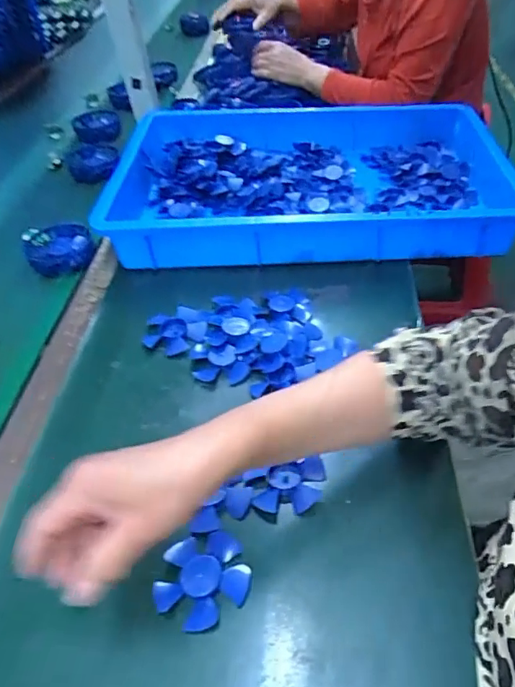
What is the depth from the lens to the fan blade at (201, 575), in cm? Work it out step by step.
Edges: (207, 533), (207, 631)
Real span parallel to the image plane ≈ 7.6 cm
Span in the image = 631 - 533 = 98 px
Focal length ≈ 520 px
Distance from the camera = focal length × real span / span in the image = 520 × 7.6 / 98 = 40.3 cm
